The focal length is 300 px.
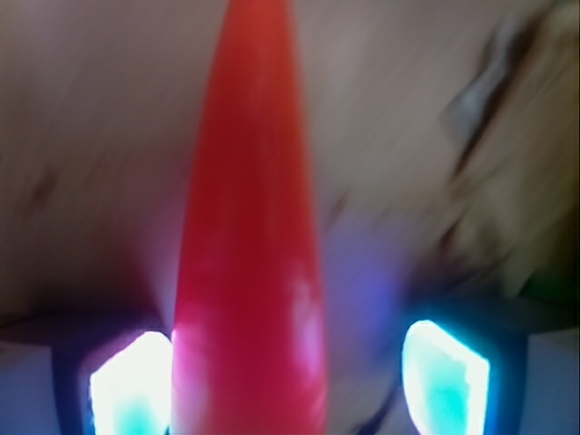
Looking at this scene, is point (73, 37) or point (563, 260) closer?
point (73, 37)

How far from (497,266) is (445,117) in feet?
0.134

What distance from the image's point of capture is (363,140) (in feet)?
0.208

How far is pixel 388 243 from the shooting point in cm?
6.9

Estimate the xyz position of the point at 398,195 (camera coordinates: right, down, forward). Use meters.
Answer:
(0.028, -0.006, 0.067)

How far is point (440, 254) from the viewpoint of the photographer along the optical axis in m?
0.071

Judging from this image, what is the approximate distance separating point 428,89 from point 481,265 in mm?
45

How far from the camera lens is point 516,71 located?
0.061 meters

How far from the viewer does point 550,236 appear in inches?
2.87

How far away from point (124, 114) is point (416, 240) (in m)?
0.069

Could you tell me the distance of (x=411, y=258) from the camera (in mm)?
71

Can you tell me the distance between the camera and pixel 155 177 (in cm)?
6.2

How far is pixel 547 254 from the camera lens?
0.074 meters

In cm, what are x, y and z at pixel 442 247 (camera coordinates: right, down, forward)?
(4.0, 0.6, 7.1)

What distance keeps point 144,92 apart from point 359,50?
0.044 m
